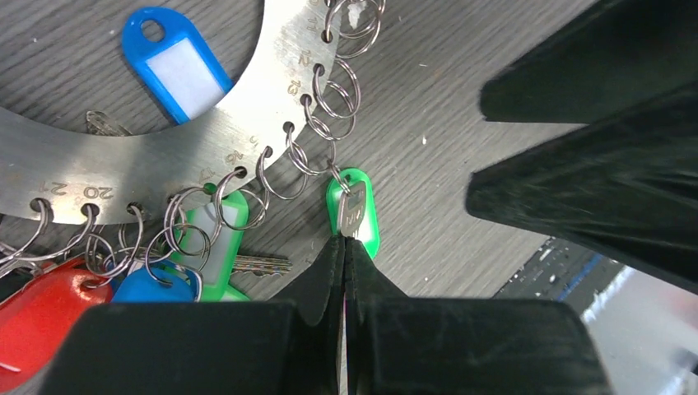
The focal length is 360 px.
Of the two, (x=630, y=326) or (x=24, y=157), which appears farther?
(x=630, y=326)

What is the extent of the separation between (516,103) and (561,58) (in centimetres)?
1.9

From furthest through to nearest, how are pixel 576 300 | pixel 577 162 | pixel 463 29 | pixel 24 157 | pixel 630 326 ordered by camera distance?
pixel 630 326 → pixel 576 300 → pixel 463 29 → pixel 24 157 → pixel 577 162

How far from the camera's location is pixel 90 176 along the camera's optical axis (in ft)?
0.34

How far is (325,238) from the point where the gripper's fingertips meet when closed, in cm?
1.0

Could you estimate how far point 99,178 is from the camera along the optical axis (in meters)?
0.10

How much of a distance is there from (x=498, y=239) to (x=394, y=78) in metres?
0.12

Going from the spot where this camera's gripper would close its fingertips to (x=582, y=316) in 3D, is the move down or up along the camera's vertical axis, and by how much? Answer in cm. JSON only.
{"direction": "down", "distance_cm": 8.1}

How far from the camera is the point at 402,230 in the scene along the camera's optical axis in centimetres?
17.5

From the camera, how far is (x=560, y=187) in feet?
0.26

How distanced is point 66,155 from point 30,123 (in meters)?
0.01

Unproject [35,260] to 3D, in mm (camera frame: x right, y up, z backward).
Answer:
(-92, -18, -103)

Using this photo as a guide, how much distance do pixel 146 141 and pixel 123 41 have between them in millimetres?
29

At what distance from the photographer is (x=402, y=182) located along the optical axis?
0.17 m

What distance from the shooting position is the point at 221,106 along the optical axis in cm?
11.4

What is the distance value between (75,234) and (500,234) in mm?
205

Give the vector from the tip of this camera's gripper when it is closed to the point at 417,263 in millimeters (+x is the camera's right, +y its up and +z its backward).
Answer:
(39, -16, -39)

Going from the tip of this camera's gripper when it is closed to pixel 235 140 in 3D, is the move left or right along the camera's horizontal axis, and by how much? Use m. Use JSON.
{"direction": "left", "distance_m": 0.035}

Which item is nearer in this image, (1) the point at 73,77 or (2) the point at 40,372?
(1) the point at 73,77

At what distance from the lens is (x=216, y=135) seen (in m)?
0.12

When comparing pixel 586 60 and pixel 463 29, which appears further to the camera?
pixel 463 29

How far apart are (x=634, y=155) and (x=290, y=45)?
0.326ft

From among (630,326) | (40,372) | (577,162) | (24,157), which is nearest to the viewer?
(577,162)

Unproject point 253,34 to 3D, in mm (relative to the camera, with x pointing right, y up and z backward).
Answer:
(-31, 54, -117)

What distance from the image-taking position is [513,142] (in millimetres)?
193

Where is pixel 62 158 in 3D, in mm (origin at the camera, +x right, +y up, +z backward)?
(-81, 12, -99)

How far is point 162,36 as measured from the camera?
0.10m
